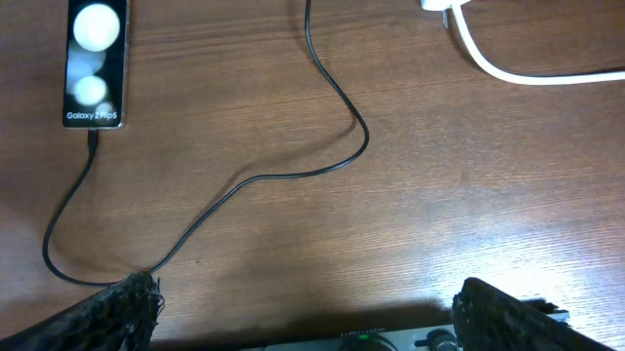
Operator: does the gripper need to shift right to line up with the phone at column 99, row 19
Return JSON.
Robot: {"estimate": false}
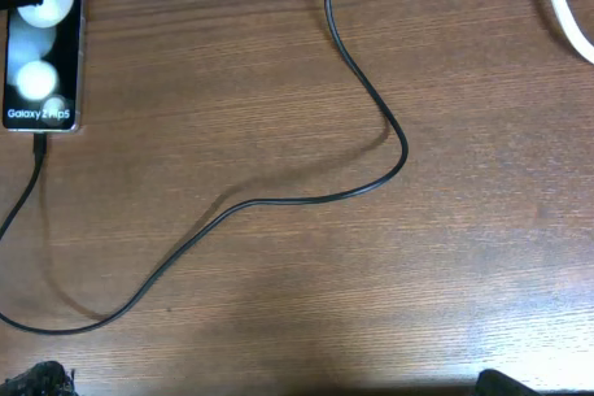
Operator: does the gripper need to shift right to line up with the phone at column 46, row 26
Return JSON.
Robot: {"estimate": false}
